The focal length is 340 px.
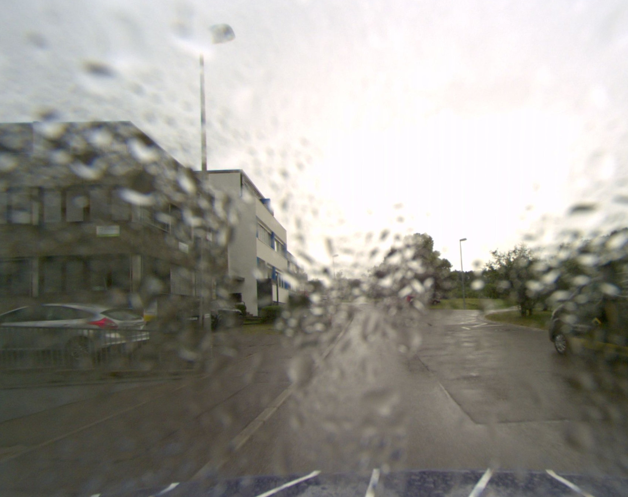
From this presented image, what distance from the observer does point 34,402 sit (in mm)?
7570

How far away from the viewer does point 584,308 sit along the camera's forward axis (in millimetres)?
6048

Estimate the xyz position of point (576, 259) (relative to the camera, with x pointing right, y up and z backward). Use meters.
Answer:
(9.01, -0.28, -10.20)

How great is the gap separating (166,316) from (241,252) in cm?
961

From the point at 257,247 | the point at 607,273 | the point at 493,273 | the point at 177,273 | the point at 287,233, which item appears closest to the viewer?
the point at 607,273

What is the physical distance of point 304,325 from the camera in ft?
49.5

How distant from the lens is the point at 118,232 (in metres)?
17.5

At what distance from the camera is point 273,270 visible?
32.2 meters

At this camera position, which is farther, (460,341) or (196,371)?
(460,341)

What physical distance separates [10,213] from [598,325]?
2722 cm

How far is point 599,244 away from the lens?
10137 mm

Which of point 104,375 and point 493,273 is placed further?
point 493,273

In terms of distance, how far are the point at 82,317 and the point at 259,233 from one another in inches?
742

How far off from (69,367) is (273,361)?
480cm

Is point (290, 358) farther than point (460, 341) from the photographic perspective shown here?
No

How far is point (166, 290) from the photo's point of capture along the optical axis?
19.3m

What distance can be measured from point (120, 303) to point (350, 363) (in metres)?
12.6

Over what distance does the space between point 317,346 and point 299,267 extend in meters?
50.2

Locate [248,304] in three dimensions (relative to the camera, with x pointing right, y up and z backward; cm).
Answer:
(-473, -433, -2661)

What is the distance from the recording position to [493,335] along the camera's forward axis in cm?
1101

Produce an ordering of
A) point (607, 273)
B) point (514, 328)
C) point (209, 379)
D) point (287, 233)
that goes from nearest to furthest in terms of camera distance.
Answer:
point (209, 379) → point (607, 273) → point (514, 328) → point (287, 233)

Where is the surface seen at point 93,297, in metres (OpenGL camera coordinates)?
(-9.57, -2.36, -17.08)

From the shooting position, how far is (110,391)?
7.39 metres
